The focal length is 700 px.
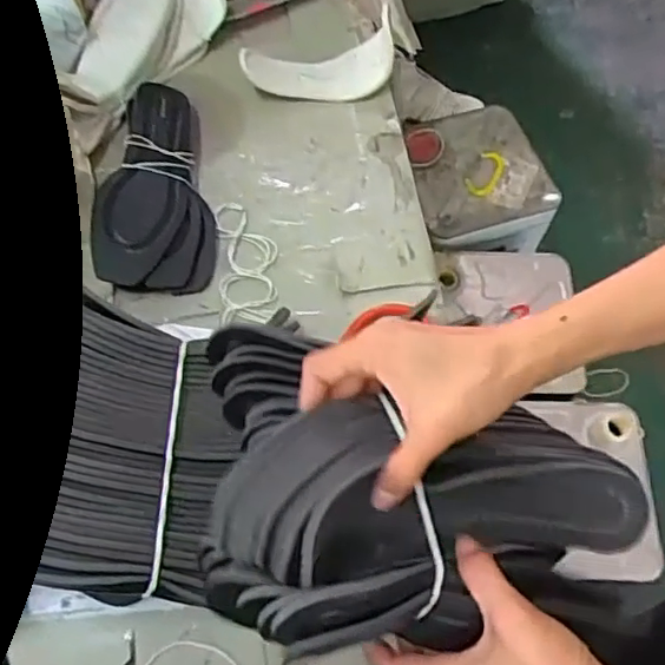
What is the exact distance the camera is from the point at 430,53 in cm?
165.8

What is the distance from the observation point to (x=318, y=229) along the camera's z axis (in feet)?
2.309

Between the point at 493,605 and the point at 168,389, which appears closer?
the point at 493,605

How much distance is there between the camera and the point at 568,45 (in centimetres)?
180.6

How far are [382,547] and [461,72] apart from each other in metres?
1.497

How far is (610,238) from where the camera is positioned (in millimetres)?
1488

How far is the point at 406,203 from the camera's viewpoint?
0.714 metres

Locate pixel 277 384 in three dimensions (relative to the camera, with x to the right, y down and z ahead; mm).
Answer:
(-37, 36, 473)

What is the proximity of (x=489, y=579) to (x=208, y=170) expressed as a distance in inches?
20.53

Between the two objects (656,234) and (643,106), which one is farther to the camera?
(643,106)

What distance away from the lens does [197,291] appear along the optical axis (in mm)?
669

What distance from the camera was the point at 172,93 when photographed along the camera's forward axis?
0.773 m

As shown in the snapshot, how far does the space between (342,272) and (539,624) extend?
15.45 inches

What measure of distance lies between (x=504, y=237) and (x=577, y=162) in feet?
1.853

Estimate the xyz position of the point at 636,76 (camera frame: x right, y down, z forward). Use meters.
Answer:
(0.769, -0.649, 1.768)

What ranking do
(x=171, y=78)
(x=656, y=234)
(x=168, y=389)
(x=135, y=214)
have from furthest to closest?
(x=656, y=234) → (x=171, y=78) → (x=135, y=214) → (x=168, y=389)

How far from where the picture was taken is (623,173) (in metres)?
1.582

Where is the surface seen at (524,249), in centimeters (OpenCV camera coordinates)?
(32.2, -14.0, 117.5)

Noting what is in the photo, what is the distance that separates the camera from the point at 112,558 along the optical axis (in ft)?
1.529

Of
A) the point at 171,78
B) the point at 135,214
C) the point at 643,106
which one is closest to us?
the point at 135,214

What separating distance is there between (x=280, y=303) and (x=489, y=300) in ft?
1.673

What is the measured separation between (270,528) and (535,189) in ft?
3.105

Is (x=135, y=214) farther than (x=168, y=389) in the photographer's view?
Yes
